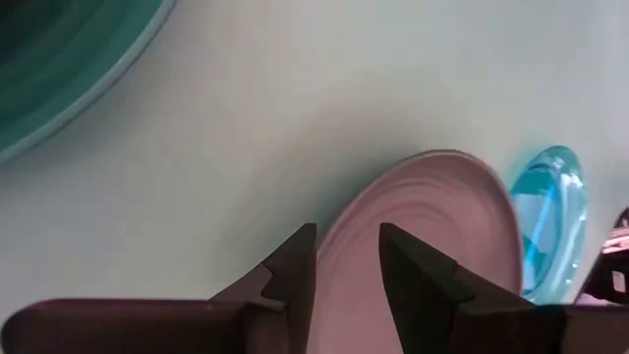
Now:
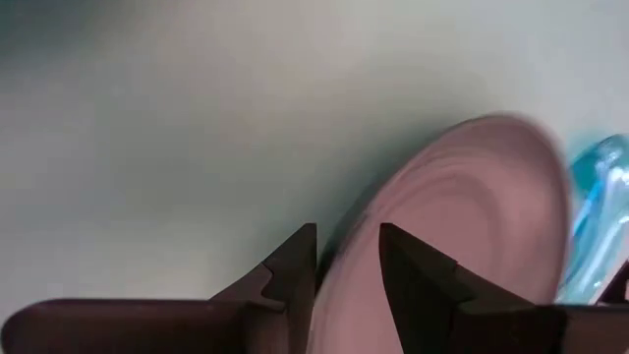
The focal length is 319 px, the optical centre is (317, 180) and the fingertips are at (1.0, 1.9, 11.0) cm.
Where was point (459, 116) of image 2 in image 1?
[409, 149]
